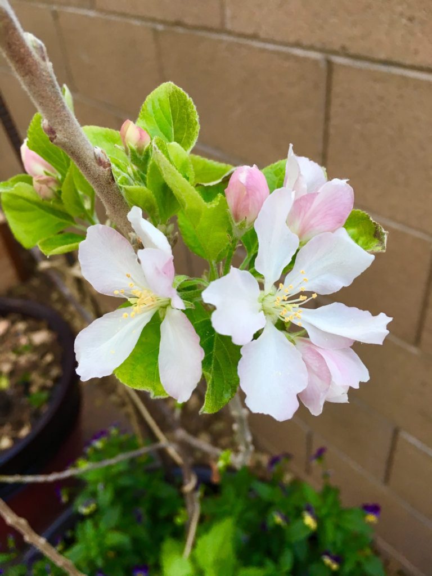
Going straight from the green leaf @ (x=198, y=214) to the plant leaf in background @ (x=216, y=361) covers 3.6cm.
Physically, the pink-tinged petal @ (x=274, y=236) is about 2.3cm in length.
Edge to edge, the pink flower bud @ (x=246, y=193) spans 1.0cm.
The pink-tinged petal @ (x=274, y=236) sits 17.6cm from the camera.
